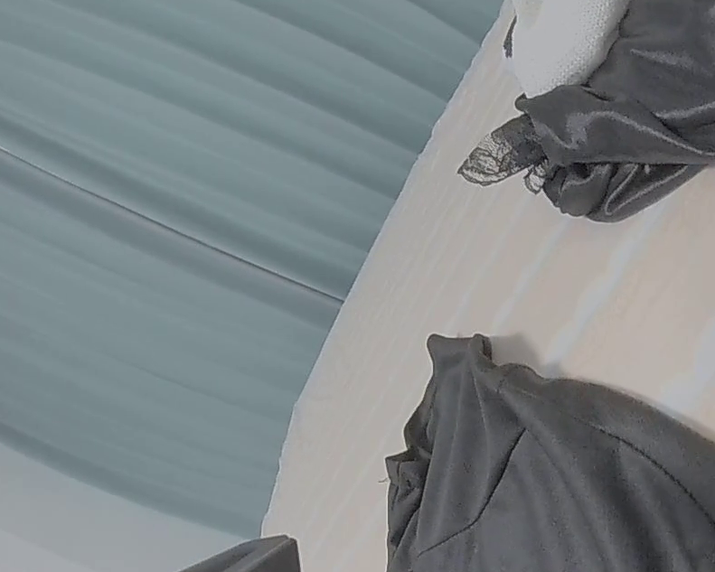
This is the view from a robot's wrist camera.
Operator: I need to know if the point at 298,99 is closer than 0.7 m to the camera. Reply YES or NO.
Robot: NO.
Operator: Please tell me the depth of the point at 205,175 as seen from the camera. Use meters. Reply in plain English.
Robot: That's 1.57 m.
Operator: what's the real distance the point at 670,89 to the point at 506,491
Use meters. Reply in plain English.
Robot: Around 0.20 m.
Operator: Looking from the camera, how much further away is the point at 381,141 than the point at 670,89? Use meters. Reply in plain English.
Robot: The gap is 1.33 m.
